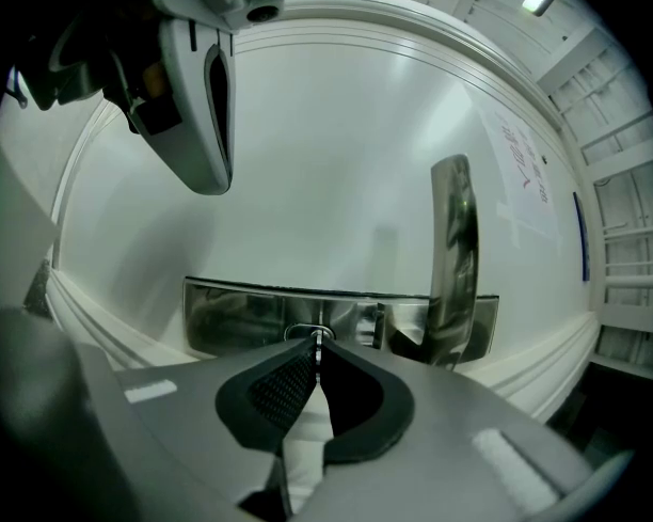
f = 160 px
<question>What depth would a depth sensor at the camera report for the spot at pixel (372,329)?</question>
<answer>11.5 centimetres</answer>
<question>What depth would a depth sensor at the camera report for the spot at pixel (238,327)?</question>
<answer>11.7 centimetres</answer>
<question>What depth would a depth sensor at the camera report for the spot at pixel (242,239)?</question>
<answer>13.2 centimetres</answer>
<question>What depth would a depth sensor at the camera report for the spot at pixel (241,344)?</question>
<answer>11.6 centimetres</answer>
